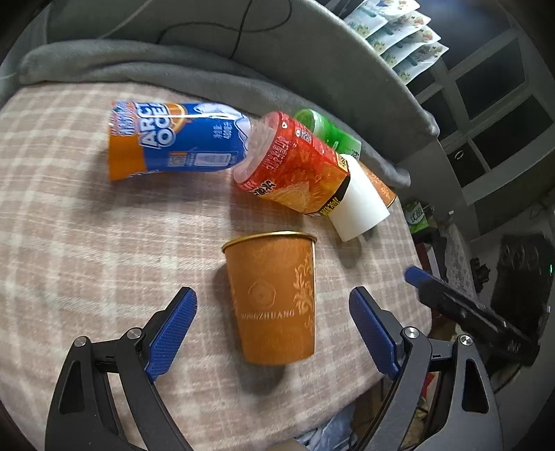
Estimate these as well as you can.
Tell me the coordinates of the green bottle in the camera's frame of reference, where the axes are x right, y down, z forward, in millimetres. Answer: (61, -142, 256)
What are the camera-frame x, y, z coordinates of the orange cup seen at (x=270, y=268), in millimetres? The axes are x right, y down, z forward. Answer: (-2, 22, 124)
